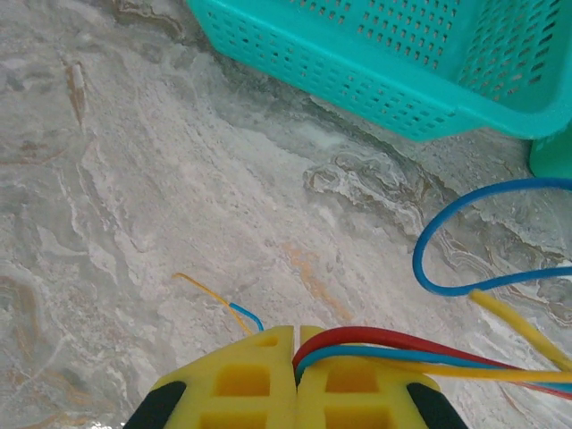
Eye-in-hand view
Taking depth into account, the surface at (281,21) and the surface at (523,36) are 17.7 cm apart.
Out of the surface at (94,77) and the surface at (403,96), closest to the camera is the surface at (403,96).
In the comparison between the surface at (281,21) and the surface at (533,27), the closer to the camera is the surface at (281,21).
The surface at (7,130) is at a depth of 24.7 cm.
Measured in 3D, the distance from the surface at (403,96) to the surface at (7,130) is 27.3 cm.
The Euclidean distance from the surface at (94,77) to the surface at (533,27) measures 31.4 cm.
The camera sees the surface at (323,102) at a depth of 28.4 cm.
